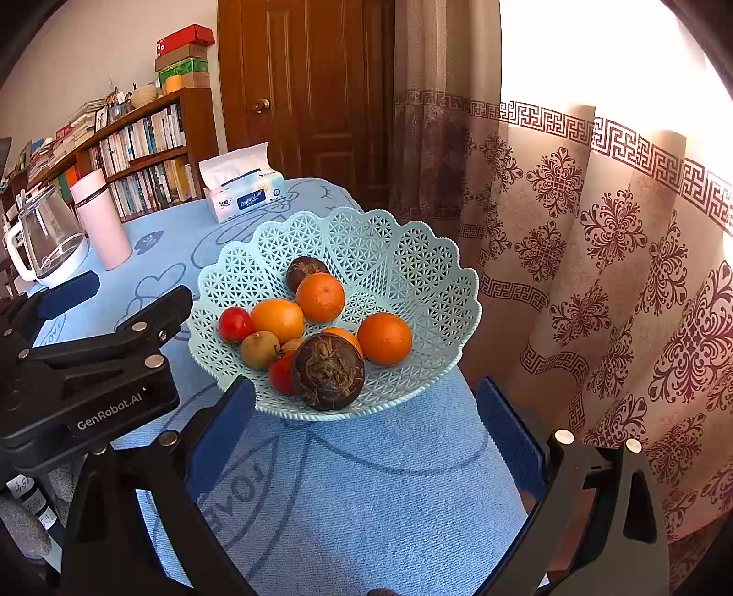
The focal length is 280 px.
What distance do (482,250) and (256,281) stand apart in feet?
2.032

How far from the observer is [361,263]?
0.907 ft

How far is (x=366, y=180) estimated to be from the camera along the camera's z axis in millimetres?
1228

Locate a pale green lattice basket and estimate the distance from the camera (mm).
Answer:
(403, 257), 260 mm

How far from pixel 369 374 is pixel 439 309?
0.074 meters

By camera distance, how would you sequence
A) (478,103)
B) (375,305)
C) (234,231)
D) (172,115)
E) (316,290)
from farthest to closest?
1. (172,115)
2. (478,103)
3. (234,231)
4. (375,305)
5. (316,290)

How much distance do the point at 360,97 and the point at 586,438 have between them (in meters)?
1.340

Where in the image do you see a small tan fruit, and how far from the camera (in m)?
(259, 350), 0.173 m

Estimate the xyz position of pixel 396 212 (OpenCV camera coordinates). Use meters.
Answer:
(0.124, -0.327, 1.008)

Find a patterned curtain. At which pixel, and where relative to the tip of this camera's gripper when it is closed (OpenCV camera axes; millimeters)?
(595, 252), offset (316, -102, 154)

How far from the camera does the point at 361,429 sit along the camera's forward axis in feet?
0.538

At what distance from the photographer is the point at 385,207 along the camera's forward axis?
1311 mm

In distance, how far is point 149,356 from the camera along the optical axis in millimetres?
73

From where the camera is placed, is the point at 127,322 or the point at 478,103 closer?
the point at 127,322

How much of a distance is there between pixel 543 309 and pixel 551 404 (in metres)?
0.230

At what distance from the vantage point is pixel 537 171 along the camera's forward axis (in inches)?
16.55

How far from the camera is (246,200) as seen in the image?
40.0 centimetres

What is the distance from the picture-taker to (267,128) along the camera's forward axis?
1.046 m

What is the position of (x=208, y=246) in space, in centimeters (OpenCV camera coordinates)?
(-20.9, -7.2, 33.3)

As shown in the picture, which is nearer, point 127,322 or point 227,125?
point 127,322
